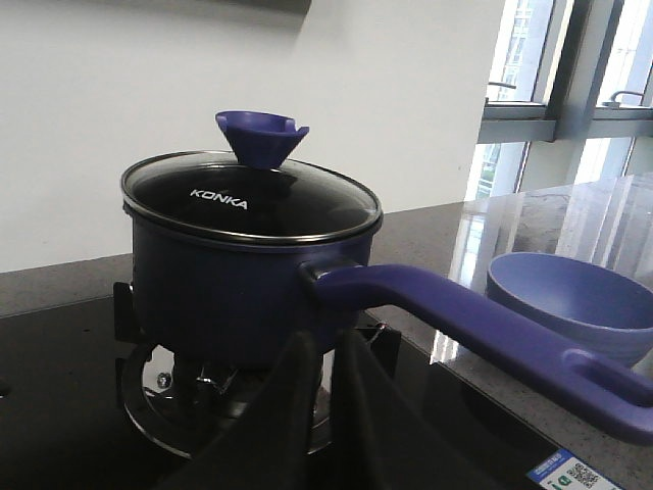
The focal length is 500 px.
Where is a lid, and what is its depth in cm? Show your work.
Location: (198, 193)
Edge pixels: (121, 184), (380, 214)
Apparent span = sqrt((380 - 121)^2 + (214 - 184)^2) = 261 px
Actual span ≈ 15.8 cm
Distance from the camera = focal length * actual span / apparent span = 500 * 15.8 / 261 = 30.3 cm
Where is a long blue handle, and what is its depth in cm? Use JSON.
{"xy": [582, 380], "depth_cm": 17.2}
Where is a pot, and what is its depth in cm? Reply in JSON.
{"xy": [252, 244], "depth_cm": 25.7}
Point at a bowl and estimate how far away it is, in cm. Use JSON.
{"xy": [582, 300], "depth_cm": 49.4}
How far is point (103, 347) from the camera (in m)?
0.407
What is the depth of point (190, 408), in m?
0.331
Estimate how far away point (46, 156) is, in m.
0.490
